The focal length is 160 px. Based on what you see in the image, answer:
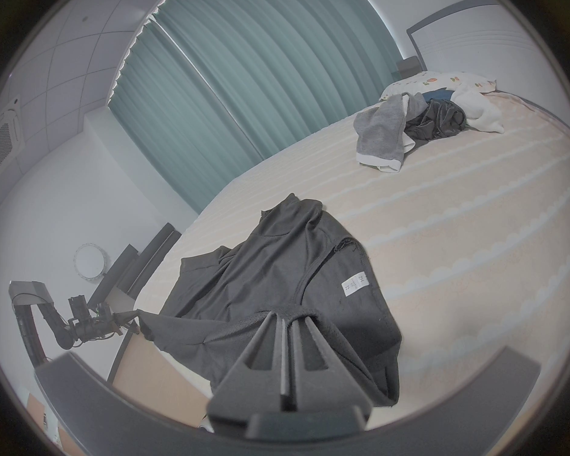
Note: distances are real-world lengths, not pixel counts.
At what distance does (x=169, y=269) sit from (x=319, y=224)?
0.77m

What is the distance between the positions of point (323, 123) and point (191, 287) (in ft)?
5.17

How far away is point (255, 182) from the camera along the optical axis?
87.6 centimetres

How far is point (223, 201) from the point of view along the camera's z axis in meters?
1.01

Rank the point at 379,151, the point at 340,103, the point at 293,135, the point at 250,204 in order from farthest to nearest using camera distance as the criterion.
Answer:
the point at 293,135
the point at 340,103
the point at 250,204
the point at 379,151

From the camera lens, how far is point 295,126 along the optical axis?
4.419ft

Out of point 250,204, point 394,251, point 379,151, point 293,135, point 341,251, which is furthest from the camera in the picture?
point 293,135

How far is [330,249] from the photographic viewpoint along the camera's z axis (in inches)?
8.89

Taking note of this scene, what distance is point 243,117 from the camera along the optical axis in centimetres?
136.5

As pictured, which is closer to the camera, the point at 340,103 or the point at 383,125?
the point at 383,125

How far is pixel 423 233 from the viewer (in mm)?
165

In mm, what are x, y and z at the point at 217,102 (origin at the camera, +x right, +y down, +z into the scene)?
(-687, -1292, 1270)

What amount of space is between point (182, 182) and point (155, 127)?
89.2 cm

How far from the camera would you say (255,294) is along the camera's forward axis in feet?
0.82

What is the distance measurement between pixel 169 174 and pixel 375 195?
271.8 cm

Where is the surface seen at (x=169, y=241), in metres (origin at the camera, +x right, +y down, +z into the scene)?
(-1.705, 0.203, 1.994)

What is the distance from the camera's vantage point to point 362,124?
0.34 meters

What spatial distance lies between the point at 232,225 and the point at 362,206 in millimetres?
444

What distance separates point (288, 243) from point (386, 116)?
1.184 ft

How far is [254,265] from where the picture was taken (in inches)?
11.89

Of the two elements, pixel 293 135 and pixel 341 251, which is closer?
pixel 341 251

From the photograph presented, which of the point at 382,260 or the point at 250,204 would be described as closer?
the point at 382,260

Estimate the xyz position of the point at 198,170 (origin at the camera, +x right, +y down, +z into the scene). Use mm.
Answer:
(-1178, -789, 1913)
